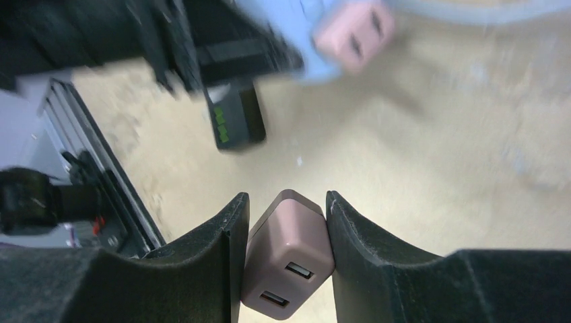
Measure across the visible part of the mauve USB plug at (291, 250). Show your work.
Real size ≈ 5.3 cm
Edge pixels: (248, 307), (322, 212)
Apparent size = √((322 - 248)² + (307 - 212)²) = 120 px
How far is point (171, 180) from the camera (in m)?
0.413
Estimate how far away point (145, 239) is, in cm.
43.8
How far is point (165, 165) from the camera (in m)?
0.420
